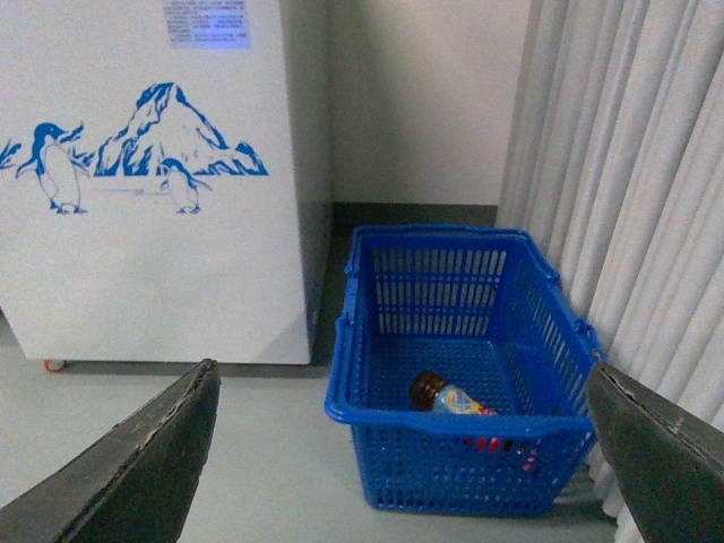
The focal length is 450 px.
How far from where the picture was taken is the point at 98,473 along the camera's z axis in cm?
6.6

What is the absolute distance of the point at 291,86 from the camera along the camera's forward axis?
59.9 centimetres

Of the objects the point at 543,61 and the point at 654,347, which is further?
the point at 543,61

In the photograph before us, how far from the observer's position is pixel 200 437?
0.295 ft

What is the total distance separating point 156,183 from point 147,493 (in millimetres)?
646

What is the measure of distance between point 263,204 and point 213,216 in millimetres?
80

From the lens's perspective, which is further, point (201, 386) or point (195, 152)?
point (195, 152)

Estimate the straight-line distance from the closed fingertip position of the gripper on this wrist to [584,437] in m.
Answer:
0.478

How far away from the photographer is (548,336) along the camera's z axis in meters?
0.670

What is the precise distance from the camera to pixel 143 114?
588 mm

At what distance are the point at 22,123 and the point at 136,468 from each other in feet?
2.283

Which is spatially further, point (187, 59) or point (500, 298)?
point (500, 298)

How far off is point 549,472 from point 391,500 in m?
0.217

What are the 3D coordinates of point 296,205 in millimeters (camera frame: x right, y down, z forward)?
(-95, -104, 656)

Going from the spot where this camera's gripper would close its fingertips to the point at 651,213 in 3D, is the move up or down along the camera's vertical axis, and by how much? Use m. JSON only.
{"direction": "up", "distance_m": 0.093}

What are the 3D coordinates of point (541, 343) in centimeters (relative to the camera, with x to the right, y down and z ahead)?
(27.7, 10.3, 69.6)

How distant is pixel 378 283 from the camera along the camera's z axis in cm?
88.3

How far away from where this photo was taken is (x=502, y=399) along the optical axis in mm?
784

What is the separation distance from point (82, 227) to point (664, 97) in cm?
77.4

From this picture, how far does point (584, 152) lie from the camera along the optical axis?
0.650 metres

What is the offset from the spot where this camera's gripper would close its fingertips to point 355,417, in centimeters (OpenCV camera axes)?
(-1.5, 13.6, 40.6)

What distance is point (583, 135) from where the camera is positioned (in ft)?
2.110

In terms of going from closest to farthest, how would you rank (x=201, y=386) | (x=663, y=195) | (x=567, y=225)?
(x=201, y=386) < (x=663, y=195) < (x=567, y=225)

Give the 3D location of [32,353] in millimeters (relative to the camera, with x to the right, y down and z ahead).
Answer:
(-586, 136, 791)

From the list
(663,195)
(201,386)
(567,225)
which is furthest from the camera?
(567,225)

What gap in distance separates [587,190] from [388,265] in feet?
1.228

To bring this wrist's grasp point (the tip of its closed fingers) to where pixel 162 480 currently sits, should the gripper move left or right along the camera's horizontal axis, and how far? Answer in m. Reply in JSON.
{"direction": "left", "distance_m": 0.042}
